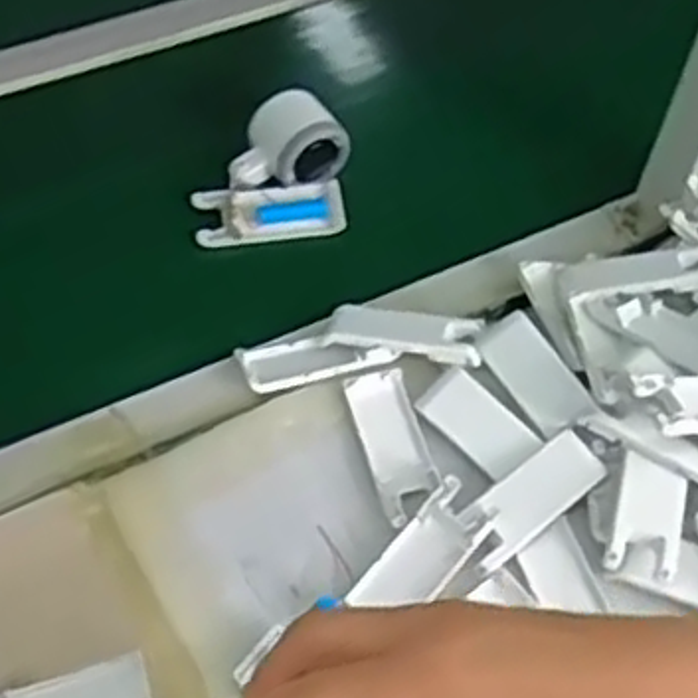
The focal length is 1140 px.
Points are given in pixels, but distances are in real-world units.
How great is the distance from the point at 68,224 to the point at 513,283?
405 millimetres

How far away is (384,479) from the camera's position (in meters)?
0.698

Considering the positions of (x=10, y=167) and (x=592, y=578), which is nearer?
(x=592, y=578)

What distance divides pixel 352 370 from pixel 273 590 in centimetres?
15.1

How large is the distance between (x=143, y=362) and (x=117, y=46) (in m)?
0.273

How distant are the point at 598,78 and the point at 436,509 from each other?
1.175ft

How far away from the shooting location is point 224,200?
0.800 metres

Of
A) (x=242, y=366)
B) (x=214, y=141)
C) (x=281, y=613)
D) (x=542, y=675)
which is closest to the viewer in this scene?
(x=542, y=675)

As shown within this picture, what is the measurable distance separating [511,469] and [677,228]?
0.208m

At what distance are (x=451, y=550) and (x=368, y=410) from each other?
0.107 m

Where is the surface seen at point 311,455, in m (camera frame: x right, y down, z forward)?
(-0.023, 0.066, 0.704)

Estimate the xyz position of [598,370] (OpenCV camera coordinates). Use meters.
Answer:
(0.150, 0.013, 0.692)

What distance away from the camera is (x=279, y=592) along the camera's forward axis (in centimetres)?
65.8

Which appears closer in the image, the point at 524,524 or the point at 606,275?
the point at 524,524

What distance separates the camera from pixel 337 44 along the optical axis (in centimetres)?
90.4

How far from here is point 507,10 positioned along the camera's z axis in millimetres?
848

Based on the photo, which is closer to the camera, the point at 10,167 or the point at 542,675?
the point at 542,675

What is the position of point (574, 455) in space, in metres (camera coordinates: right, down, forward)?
(0.136, 0.064, 0.693)

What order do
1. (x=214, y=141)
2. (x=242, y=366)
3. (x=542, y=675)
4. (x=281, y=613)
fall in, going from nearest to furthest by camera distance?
(x=542, y=675) → (x=281, y=613) → (x=242, y=366) → (x=214, y=141)

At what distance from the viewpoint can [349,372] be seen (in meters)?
0.729

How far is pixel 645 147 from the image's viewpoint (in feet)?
2.746

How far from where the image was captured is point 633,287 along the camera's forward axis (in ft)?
2.493

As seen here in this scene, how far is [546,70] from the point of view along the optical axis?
0.856 m
